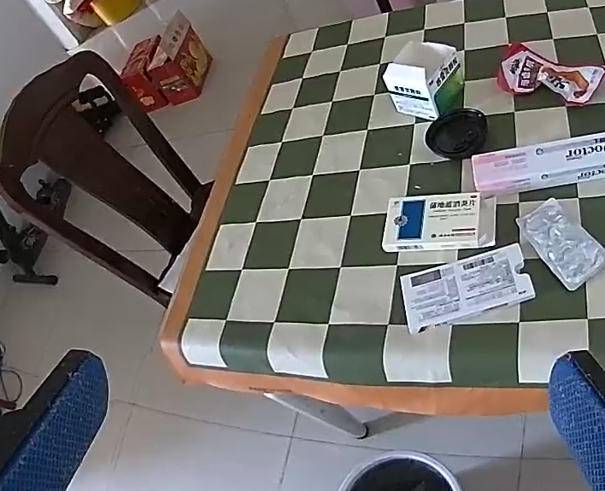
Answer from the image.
What depth does the camera see pixel (531, 145) at in feet? Digits only.
2.0
If I'm looking through this camera, how far away is pixel (94, 268) in feet? Digits only.
6.9
Range to pixel (276, 2) in feet? Digits only.
8.9
How far are pixel (595, 31) and pixel (531, 145) from each other in feet? Digits only.
1.0
